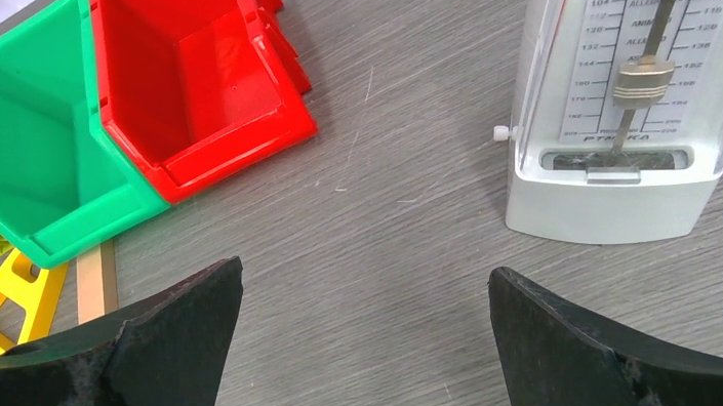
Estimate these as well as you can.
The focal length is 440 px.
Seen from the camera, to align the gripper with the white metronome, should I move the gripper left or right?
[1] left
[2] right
2
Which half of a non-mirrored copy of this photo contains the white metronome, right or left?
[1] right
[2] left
1
